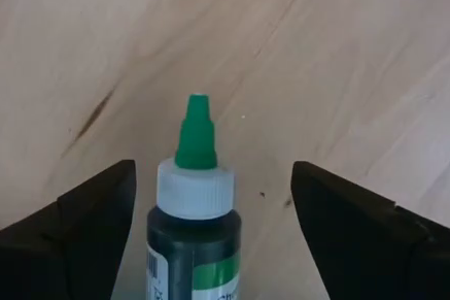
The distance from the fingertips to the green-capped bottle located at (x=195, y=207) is 1.4 centimeters.
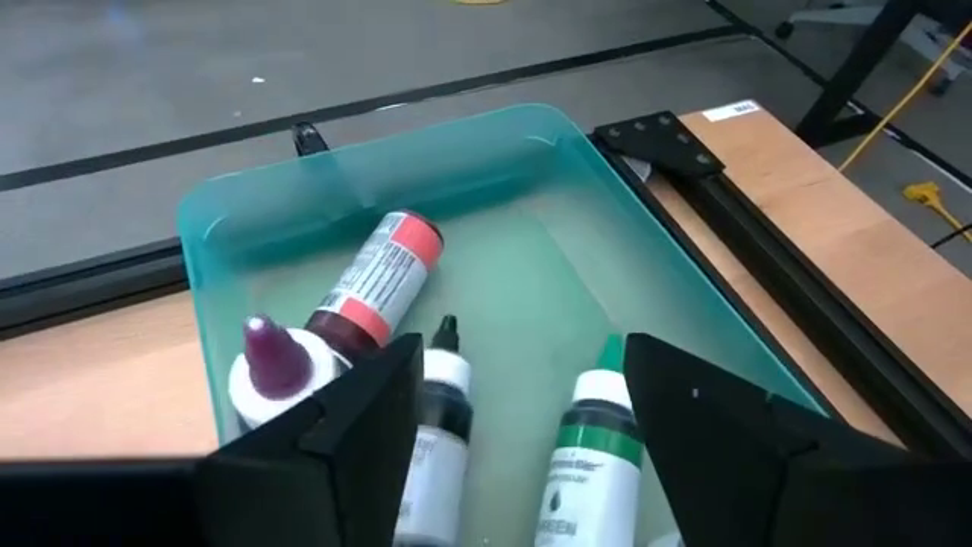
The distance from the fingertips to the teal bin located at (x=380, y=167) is 16.0 centimeters.
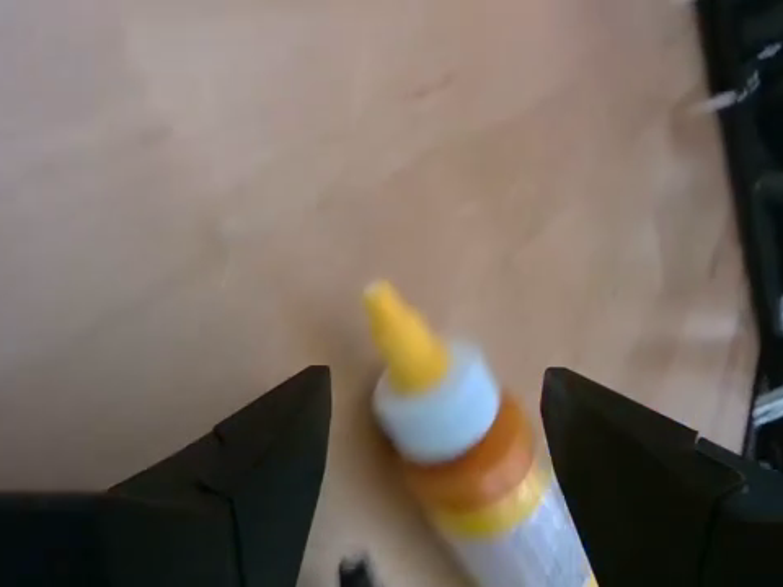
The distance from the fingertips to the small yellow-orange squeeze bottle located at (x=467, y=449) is 2.2 centimeters.
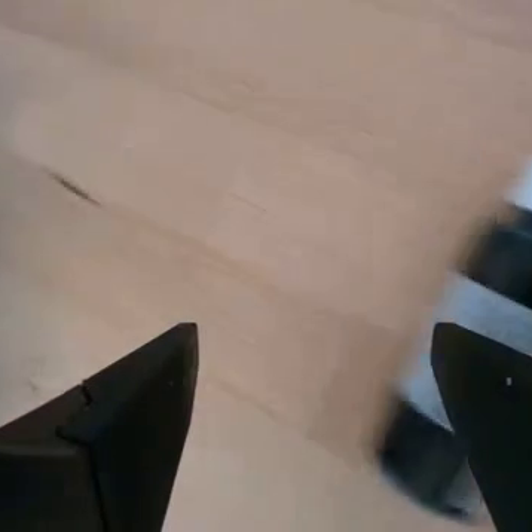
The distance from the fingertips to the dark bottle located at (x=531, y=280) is 5.2 centimeters.
